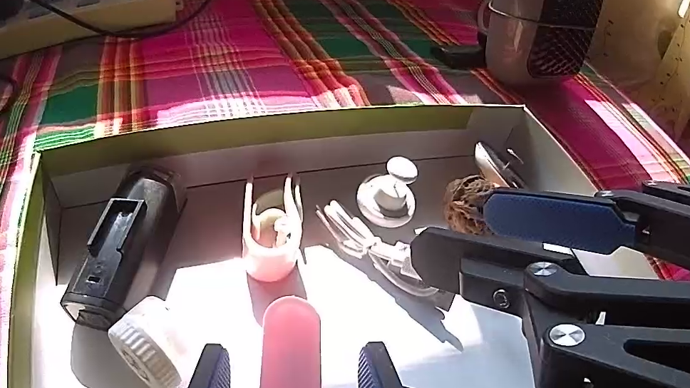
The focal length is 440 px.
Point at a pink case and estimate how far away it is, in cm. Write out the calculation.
Position in the image: (290, 353)
Endpoints: (260, 376), (321, 378)
Size in pixels = sqrt((321 - 260)**2 + (378 - 376)**2) = 61 px
Real size ~ 1.7 cm
Distance = focal length * real size / size in pixels = 440 * 1.7 / 61 = 12.3 cm
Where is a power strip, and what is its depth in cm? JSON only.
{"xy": [132, 2], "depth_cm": 28.9}
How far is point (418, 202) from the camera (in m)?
0.201
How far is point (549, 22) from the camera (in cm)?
24.7
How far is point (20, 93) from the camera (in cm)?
24.3
